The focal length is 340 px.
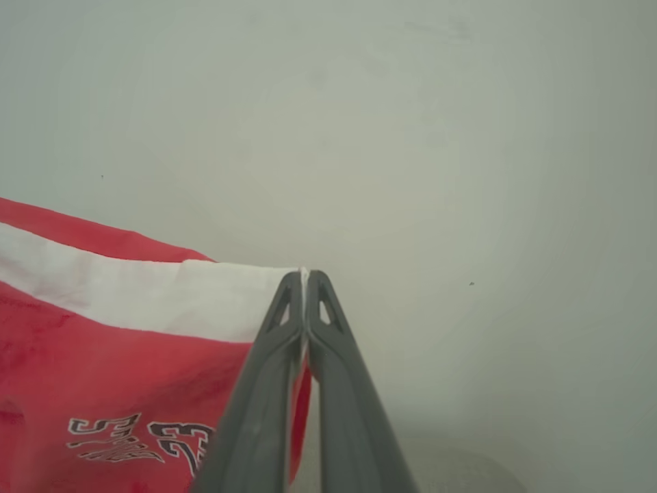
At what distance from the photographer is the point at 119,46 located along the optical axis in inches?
17.11

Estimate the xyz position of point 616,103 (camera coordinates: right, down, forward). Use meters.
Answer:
(0.321, -0.160, 0.383)

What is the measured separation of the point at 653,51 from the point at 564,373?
1.429 ft

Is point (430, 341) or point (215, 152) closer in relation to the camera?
point (215, 152)

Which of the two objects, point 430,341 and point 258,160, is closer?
point 258,160

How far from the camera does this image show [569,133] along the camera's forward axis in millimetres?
401

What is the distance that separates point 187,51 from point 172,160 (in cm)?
14.1

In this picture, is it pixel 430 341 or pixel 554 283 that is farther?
pixel 430 341

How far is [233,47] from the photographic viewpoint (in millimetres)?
418

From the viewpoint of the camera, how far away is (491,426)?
561mm

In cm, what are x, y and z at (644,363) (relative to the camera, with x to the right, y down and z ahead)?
(47.7, 17.6, 48.8)

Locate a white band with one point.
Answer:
(84, 287)

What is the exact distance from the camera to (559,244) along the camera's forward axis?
1.478ft

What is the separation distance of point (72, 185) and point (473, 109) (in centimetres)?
58.4

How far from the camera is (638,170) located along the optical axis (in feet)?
1.322

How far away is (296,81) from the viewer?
0.428 metres

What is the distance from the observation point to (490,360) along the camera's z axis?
52.2 centimetres

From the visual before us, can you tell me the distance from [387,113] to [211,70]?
227 mm
